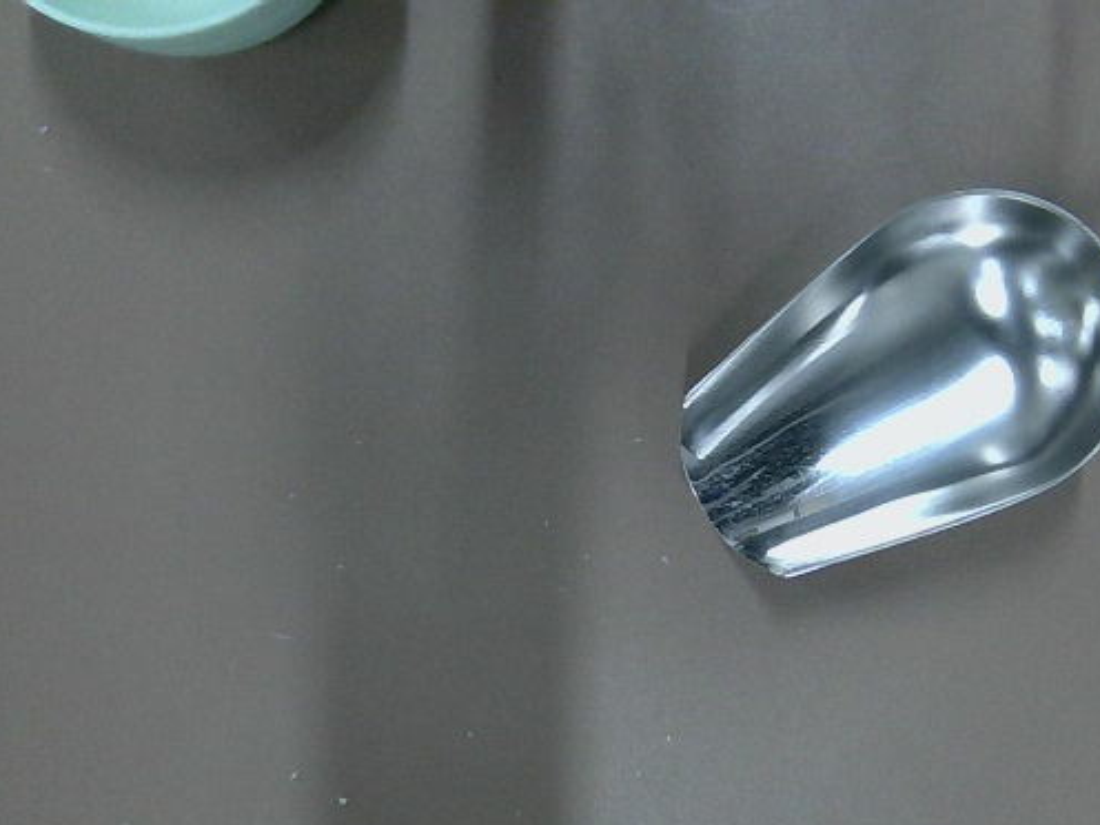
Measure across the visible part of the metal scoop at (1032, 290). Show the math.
Physical size ~ 8.8 cm
Edge pixels: (997, 191), (1091, 456)
Size in pixels = sqrt((1091 - 997)**2 + (456 - 191)**2) = 281 px
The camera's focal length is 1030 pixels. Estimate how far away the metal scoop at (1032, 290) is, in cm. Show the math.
Distance from the camera = focal length * physical size / size in pixels = 1030 * 8.8 / 281 = 32.3 cm
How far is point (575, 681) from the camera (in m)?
0.363
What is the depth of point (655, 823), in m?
0.363
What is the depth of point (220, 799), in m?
0.367
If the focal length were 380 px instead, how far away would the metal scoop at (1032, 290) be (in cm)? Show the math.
Distance from the camera = focal length * physical size / size in pixels = 380 * 8.8 / 281 = 11.9 cm
